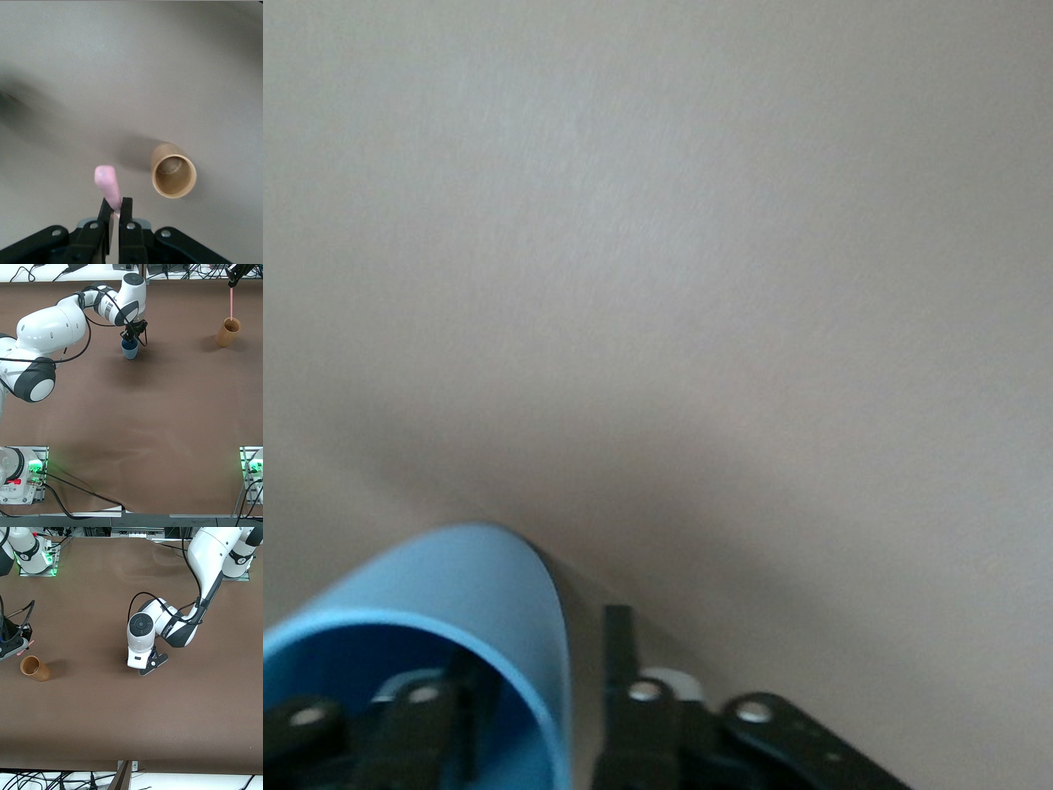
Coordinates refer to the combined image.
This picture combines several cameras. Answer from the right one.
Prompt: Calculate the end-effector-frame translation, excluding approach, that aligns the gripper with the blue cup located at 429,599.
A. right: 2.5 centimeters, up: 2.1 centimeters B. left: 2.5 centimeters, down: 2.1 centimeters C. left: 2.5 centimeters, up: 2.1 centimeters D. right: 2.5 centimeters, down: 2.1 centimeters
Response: C.

